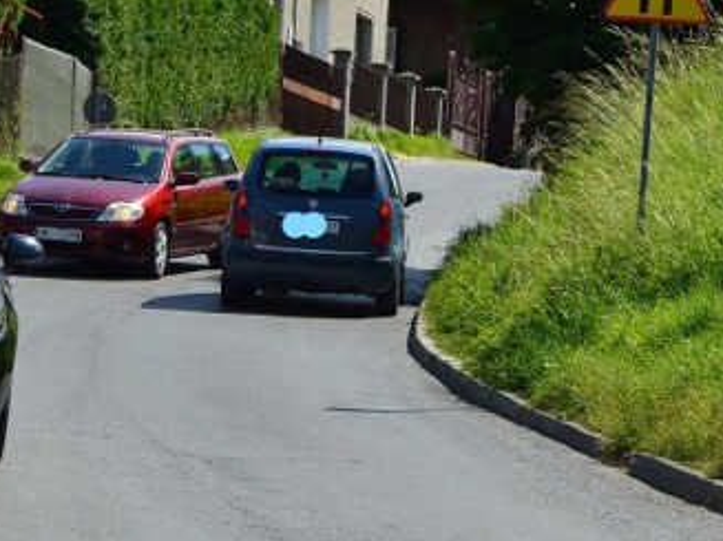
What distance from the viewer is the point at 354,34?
6214cm

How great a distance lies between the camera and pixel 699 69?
81.0 ft

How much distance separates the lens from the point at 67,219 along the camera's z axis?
26.9 meters

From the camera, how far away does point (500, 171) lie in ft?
182

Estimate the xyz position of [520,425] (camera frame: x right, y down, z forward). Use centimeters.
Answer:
(104, 101, 1649)

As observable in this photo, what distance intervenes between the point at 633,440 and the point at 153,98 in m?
30.3

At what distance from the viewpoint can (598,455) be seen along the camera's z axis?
1471cm

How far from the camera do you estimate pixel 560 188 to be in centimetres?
2494

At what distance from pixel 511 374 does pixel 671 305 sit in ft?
3.92

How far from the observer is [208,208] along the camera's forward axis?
2932 centimetres

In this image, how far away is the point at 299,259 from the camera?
80.9 ft

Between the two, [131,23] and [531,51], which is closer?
[531,51]

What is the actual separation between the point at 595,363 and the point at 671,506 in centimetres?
384

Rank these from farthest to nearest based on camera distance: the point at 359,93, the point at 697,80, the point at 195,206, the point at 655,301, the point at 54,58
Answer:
the point at 359,93, the point at 54,58, the point at 195,206, the point at 697,80, the point at 655,301

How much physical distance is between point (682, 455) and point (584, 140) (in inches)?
480

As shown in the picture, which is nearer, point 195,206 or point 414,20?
point 195,206

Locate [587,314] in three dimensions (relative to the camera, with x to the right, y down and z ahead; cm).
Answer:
(162, 32, 1823)

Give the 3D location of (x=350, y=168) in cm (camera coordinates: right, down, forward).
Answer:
(-11, -103, 2544)

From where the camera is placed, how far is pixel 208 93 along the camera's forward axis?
47.0 m

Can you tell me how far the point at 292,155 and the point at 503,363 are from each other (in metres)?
7.82

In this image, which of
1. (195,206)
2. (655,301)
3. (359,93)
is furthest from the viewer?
(359,93)

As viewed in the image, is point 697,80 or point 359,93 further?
point 359,93

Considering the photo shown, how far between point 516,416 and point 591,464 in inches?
91.6
